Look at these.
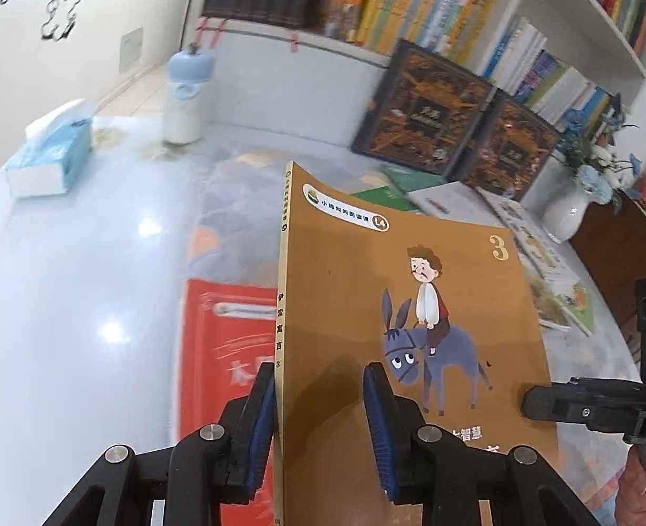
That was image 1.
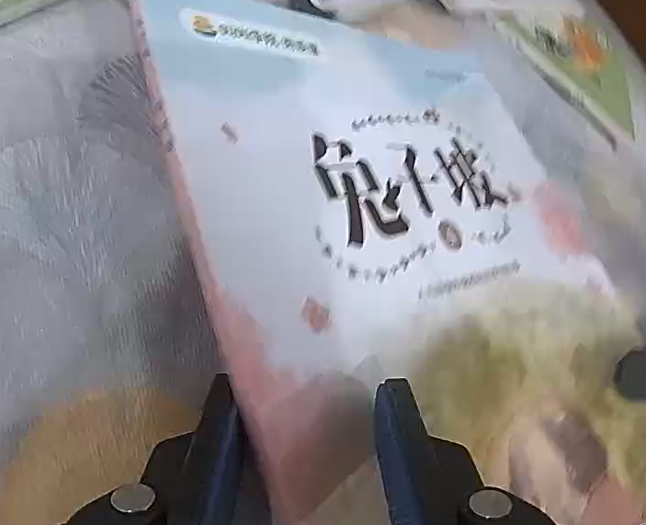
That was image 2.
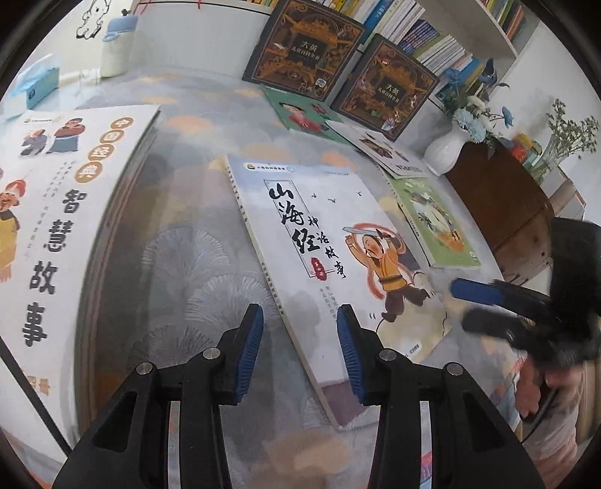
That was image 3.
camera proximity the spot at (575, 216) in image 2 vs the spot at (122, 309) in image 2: the spot at (122, 309) in image 2
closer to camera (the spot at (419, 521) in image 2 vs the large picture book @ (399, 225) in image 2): the spot at (419, 521) in image 2
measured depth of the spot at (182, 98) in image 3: 24.8 centimetres
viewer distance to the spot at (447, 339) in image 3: 19.0 centimetres
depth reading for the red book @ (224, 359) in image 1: 20.4 centimetres
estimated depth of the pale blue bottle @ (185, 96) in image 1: 35.3 centimetres
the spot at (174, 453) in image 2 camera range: 9.2 centimetres
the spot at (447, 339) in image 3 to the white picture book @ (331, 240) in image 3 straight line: 16.1 centimetres
